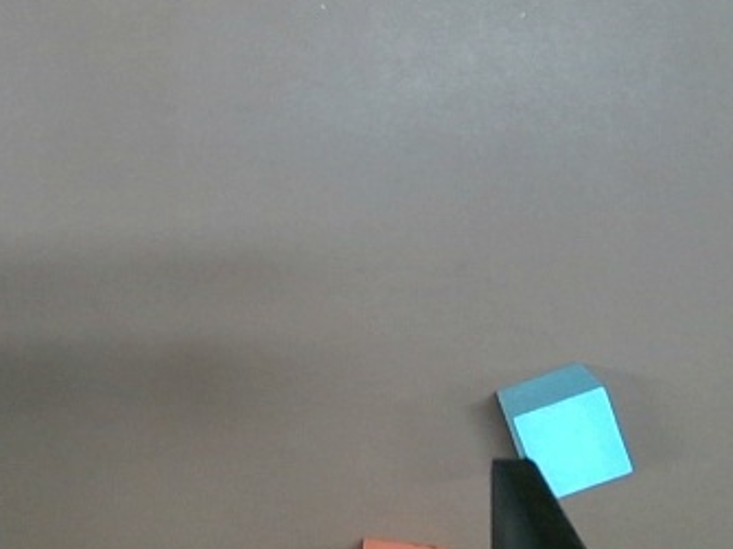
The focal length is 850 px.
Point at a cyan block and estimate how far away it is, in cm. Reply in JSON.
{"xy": [561, 416], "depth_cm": 53.4}
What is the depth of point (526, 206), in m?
0.586
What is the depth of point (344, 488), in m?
0.598
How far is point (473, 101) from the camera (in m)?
0.584
